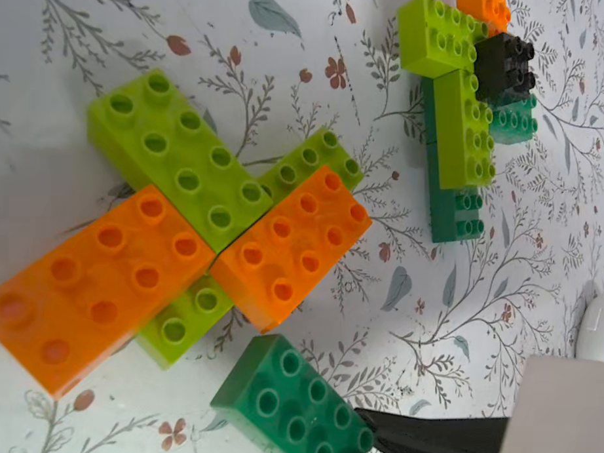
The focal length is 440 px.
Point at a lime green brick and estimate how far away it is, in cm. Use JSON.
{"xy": [145, 124], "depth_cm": 15.5}
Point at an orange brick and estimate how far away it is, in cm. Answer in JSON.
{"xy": [79, 301], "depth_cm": 13.1}
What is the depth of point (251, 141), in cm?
20.5
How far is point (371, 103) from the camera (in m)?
0.258
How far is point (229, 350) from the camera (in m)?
0.198
